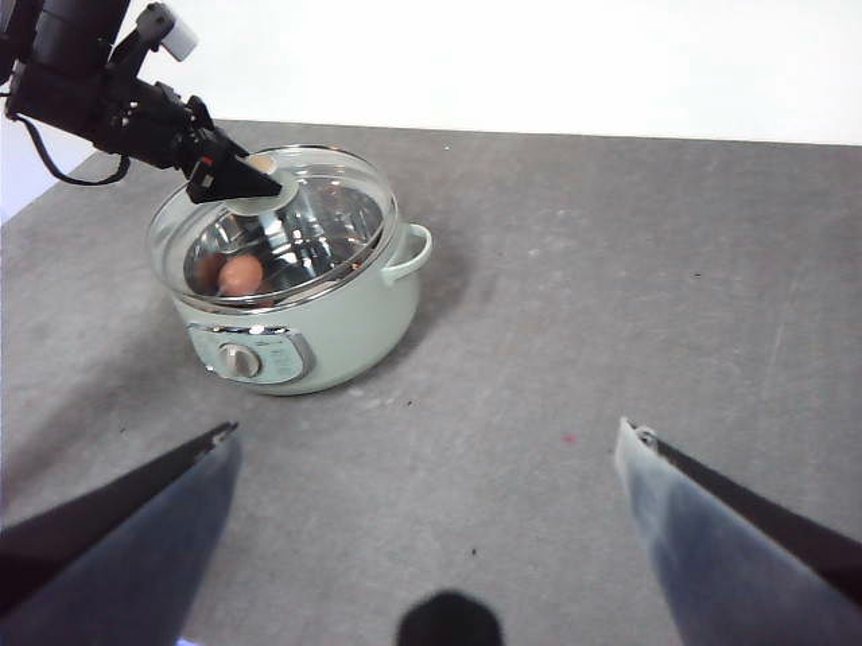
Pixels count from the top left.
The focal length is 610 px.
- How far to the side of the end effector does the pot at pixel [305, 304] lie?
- 11.7 centimetres to the left
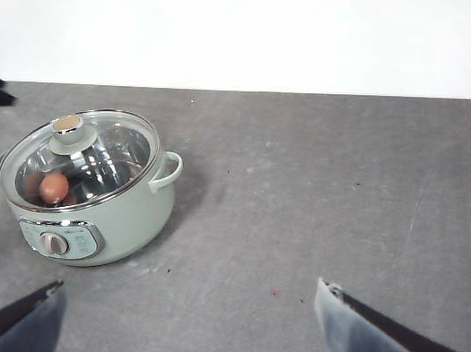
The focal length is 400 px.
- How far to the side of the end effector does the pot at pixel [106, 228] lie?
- 12.5 centimetres to the left
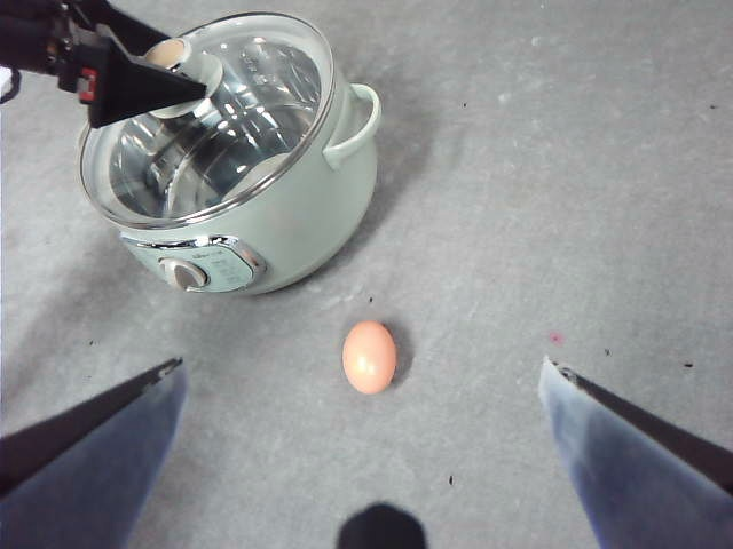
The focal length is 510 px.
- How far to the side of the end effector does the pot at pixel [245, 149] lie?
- 13.2 centimetres to the left
